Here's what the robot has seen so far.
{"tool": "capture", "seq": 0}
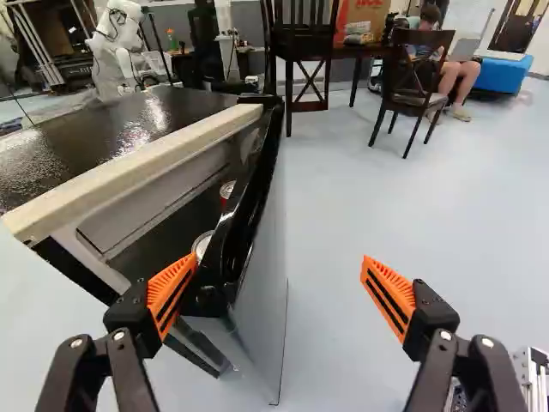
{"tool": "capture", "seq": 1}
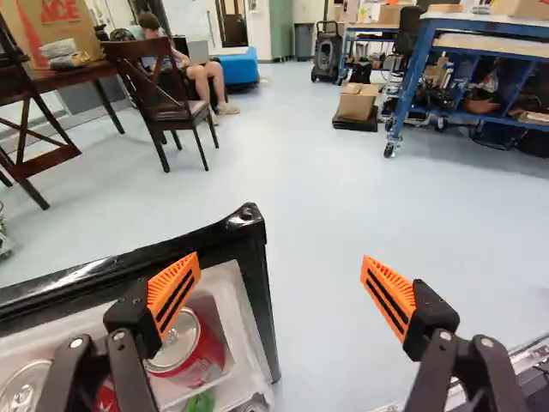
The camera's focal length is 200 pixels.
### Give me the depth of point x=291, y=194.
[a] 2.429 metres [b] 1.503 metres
b

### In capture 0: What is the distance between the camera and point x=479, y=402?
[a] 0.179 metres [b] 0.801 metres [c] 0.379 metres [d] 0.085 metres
d

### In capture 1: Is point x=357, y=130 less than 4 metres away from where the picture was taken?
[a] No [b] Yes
b

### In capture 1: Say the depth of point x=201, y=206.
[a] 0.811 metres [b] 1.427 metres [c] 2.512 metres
b

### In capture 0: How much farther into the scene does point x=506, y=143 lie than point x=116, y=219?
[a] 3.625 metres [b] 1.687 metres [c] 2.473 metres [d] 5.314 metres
b

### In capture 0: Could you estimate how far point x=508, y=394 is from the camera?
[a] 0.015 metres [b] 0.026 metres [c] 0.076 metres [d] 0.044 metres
c

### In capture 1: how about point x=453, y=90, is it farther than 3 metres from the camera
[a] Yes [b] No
b

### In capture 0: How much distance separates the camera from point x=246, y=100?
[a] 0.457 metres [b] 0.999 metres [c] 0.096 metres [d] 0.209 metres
a

